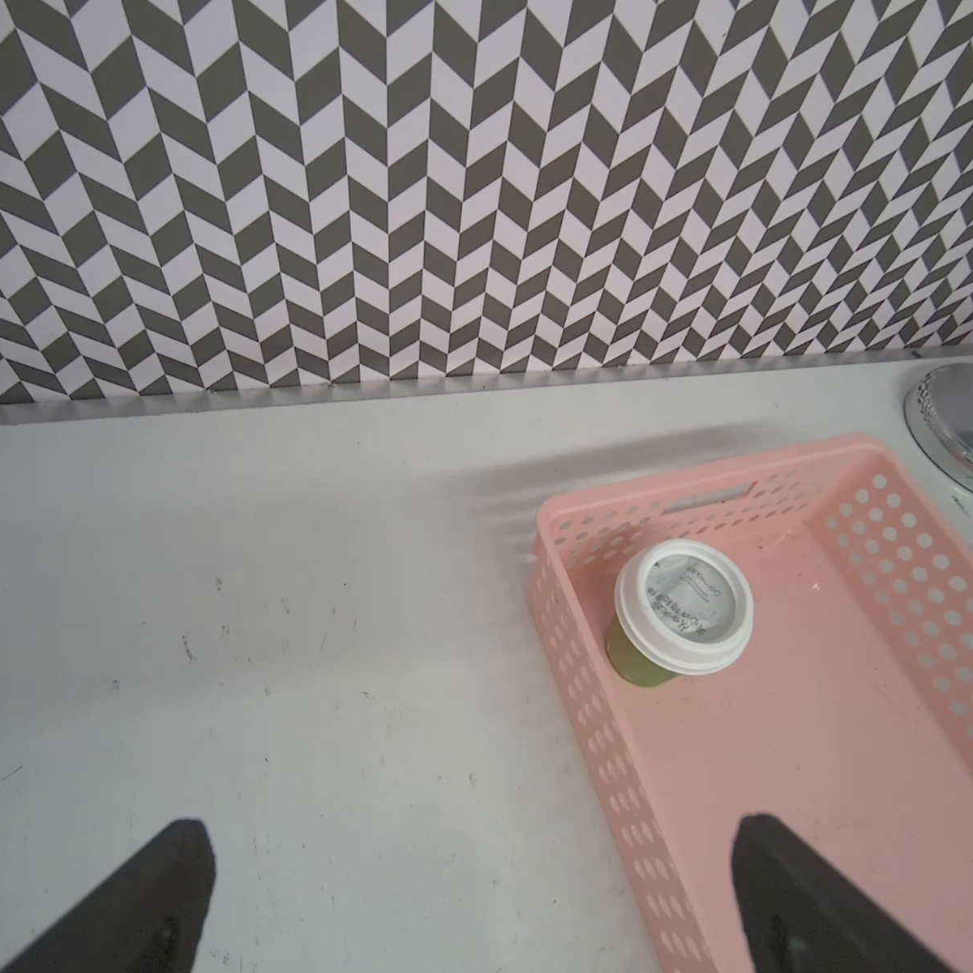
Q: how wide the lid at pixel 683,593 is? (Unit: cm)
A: 7.4 cm.
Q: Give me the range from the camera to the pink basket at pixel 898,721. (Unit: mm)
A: 353 mm.
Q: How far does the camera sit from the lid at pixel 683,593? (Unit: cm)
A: 30.3 cm.
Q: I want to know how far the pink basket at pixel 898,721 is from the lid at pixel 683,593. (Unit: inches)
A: 7.5 in.
